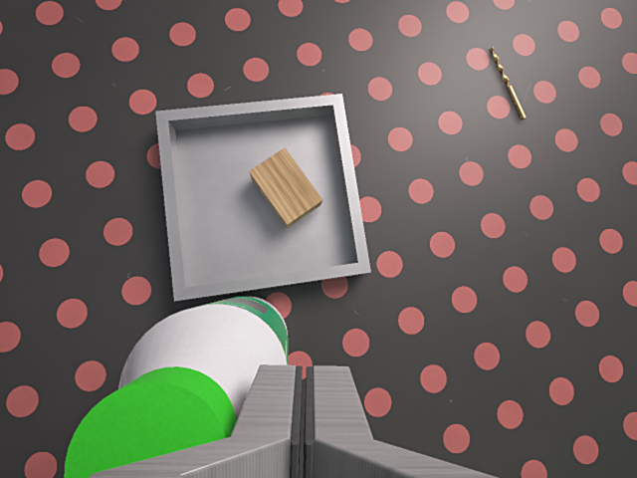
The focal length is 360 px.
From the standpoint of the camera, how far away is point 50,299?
8.36 inches

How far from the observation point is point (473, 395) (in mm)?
226

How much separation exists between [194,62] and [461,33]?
0.190m

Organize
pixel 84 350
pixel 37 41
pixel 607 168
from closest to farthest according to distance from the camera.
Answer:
pixel 84 350, pixel 37 41, pixel 607 168

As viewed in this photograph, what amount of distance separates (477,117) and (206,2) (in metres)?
0.204

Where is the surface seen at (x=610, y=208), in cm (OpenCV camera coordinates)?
(20.6, -2.1, 25.1)

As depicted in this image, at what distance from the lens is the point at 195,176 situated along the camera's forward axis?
226mm

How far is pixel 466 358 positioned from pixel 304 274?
4.70 inches

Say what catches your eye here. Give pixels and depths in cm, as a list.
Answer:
- tray [236,210]: 22.5 cm
- bottle [178,392]: 7.0 cm
- block [286,187]: 21.4 cm

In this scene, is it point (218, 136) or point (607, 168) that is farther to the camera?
point (607, 168)

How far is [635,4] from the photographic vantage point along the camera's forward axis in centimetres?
27.5

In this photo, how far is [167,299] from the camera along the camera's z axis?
0.218 meters

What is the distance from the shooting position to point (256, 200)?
22.7 cm

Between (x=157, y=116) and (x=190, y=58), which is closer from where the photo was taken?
(x=157, y=116)

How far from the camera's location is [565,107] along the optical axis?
0.847 feet

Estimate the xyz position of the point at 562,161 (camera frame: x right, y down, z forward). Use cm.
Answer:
(17.3, -5.5, 25.3)

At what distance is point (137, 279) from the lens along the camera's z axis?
21.8cm

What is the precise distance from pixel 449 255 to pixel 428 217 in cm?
2.9
